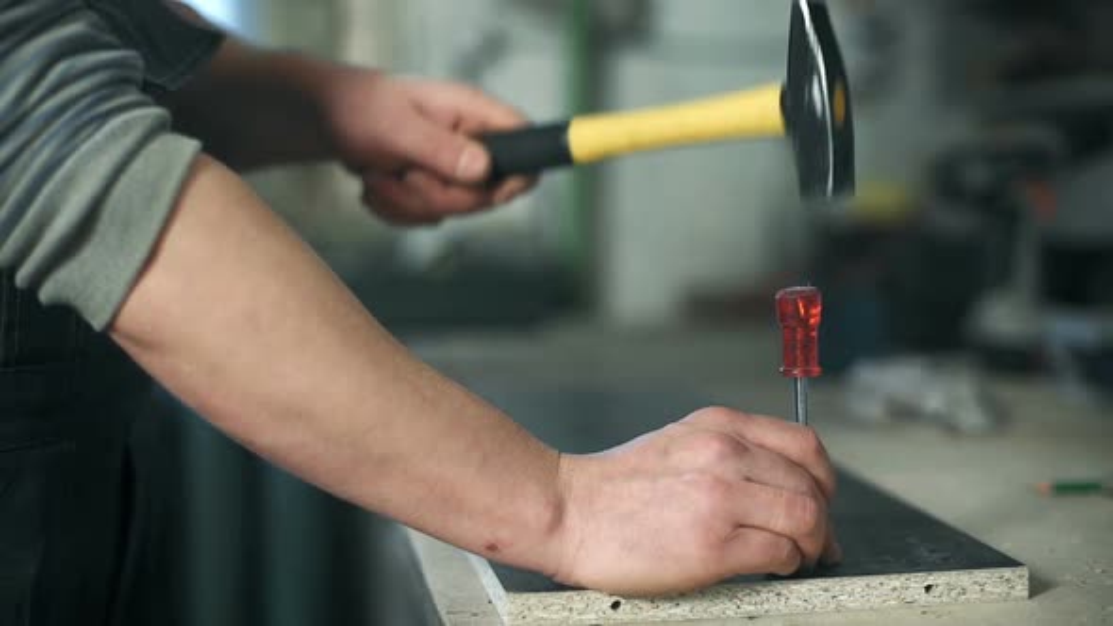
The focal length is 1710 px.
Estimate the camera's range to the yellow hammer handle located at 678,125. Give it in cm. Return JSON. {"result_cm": 86.5}
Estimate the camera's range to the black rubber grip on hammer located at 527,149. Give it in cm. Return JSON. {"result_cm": 92.5}
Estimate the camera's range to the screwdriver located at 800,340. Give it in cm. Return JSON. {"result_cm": 69.6}
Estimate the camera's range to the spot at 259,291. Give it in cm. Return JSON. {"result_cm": 58.8}
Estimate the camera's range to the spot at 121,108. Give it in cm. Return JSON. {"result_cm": 58.1}
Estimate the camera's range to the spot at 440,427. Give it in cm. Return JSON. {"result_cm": 61.8}
